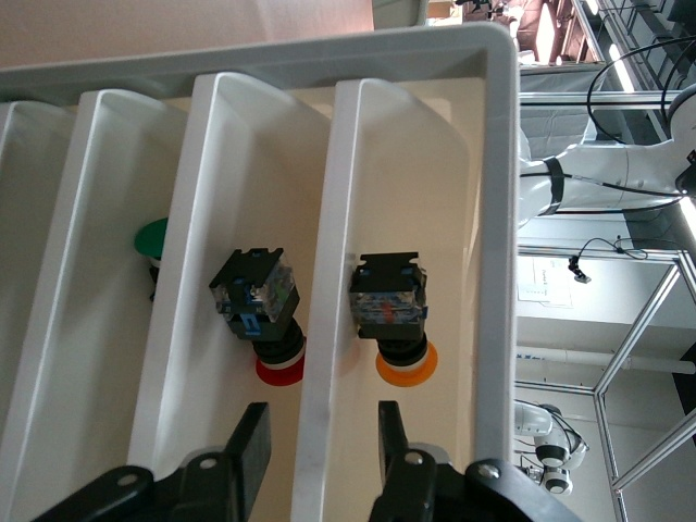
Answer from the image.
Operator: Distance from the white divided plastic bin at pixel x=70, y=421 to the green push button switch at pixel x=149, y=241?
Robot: 10.1 cm
